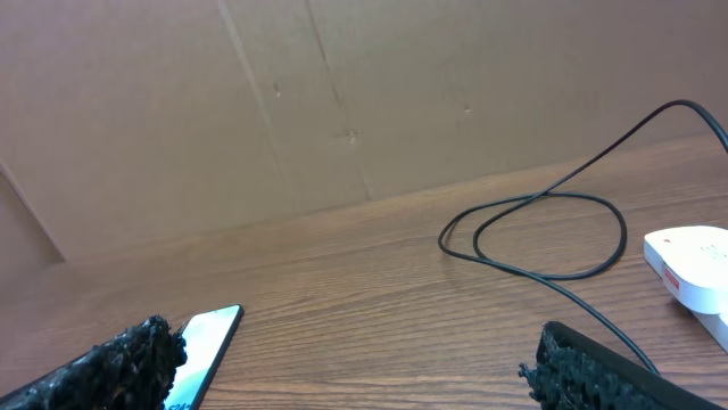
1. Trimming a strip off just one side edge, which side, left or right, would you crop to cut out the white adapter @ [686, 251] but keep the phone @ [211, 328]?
Right
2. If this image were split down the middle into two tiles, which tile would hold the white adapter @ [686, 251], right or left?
Right
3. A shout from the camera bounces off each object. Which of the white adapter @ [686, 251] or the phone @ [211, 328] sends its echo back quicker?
The white adapter
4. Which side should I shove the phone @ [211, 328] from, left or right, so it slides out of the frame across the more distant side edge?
Left
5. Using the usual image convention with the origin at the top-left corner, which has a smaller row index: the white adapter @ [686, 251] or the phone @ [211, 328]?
The white adapter
